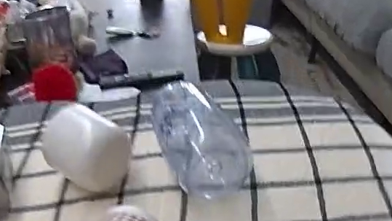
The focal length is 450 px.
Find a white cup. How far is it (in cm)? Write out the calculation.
Location: (89, 149)
Opposite edges: (67, 179), (104, 118)
Apparent span = √((104 − 67)² + (179 − 118)²) = 71 px
Physical span ≈ 6.5 cm
Depth = focal length × physical span ÷ apparent span = 450 × 6.5 ÷ 71 = 41.2 cm
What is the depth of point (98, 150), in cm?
37.9
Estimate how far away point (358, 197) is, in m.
0.394
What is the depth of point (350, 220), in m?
0.369
